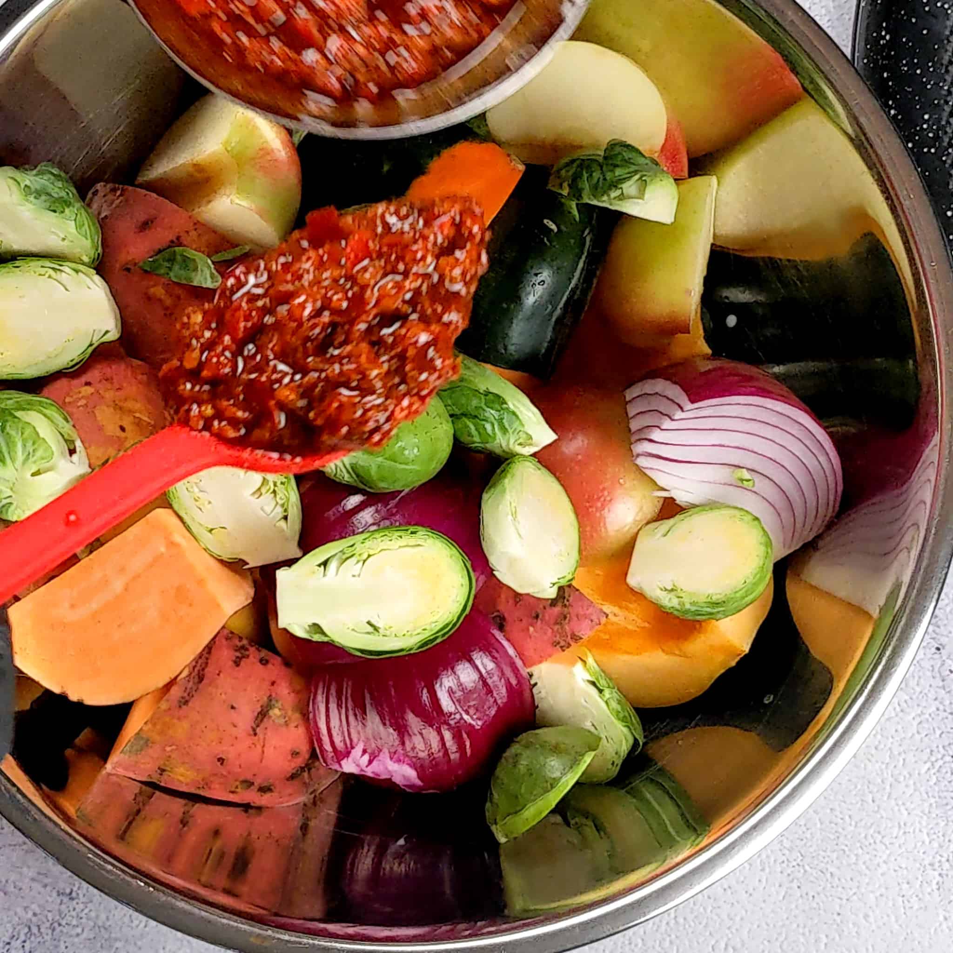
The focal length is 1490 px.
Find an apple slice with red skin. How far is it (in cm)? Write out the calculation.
Position in the image: (230, 171)
Endpoints: (167, 133), (296, 213)
Size in the image = √((296 - 167)² + (213 - 133)²) = 152 px
Physical size ≈ 4.0 cm
Distance = focal length × physical size / size in the image = 1490 × 4.0 / 152 = 39.2 cm
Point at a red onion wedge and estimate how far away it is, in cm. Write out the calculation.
Position in the image: (423, 710)
Endpoints: (314, 741), (528, 681)
Size in the image = √((528 - 314)² + (741 - 681)²) = 222 px
Physical size ≈ 5.7 cm
Distance = focal length × physical size / size in the image = 1490 × 5.7 / 222 = 38.3 cm
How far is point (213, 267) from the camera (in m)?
0.386
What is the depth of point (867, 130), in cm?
35.9
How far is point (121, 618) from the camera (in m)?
0.369
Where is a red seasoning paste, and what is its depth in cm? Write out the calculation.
Position in the image: (333, 328)
Endpoints: (179, 422), (485, 236)
Size in the image = √((485 - 179)² + (422 - 236)²) = 358 px
Physical size ≈ 8.4 cm
Distance = focal length × physical size / size in the image = 1490 × 8.4 / 358 = 35.0 cm
